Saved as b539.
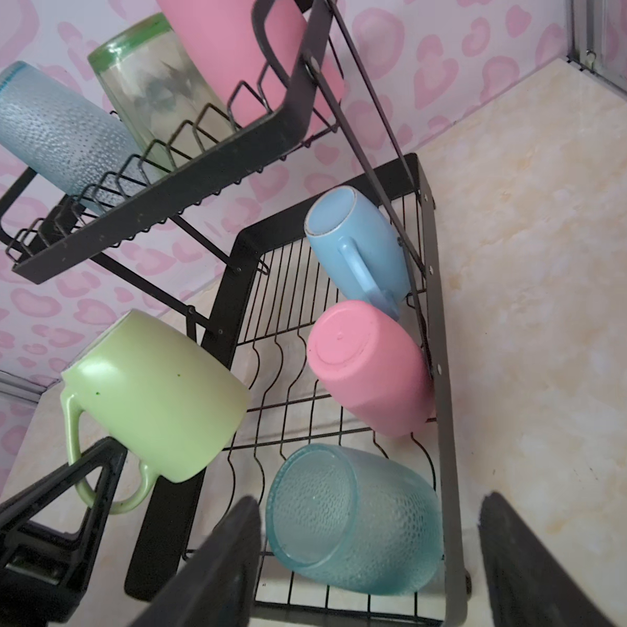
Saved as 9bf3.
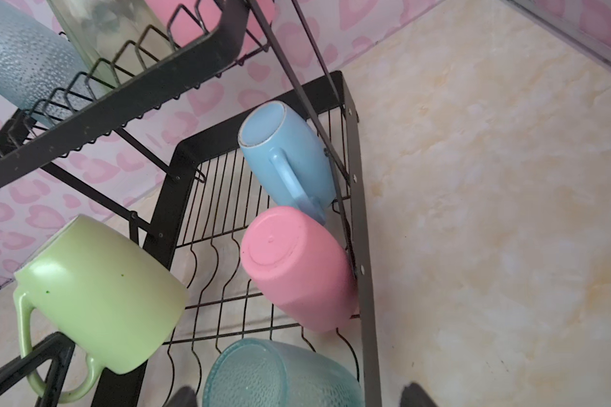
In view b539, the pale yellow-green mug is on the left.
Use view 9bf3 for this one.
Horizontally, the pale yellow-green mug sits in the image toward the left.
